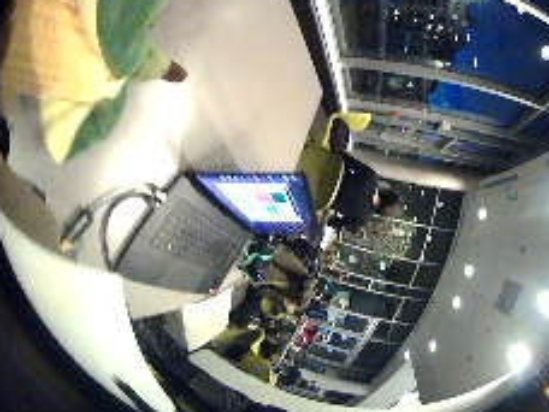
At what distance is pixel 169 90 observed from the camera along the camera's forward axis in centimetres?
23.6

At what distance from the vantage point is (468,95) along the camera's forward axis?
1.209m

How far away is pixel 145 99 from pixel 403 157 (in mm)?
4843

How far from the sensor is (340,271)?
5134 mm

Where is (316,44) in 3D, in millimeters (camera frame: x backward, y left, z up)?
(-1455, -436, 1813)

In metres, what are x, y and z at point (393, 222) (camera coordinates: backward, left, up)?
(-4.144, -2.936, -0.646)

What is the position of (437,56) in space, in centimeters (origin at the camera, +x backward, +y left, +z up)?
(-109.5, -204.2, 165.6)

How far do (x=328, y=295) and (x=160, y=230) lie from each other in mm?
5418

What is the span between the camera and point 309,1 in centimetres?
79.8

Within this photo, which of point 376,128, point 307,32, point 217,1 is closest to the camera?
point 217,1

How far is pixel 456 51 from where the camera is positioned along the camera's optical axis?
33.23 inches

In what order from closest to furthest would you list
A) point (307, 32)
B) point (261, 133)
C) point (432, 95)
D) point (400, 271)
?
1. point (261, 133)
2. point (307, 32)
3. point (432, 95)
4. point (400, 271)

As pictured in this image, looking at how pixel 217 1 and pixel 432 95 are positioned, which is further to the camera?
pixel 432 95

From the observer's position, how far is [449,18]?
582 millimetres

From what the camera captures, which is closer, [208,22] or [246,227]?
[208,22]

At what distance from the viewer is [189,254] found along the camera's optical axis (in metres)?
0.419

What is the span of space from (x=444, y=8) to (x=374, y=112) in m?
2.129

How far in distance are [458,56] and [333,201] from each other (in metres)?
2.308

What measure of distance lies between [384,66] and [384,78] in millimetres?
607

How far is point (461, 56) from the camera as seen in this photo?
0.830 meters

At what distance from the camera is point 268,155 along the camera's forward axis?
0.559 metres

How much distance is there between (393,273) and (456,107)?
448.6 centimetres

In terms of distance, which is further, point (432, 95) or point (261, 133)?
point (432, 95)
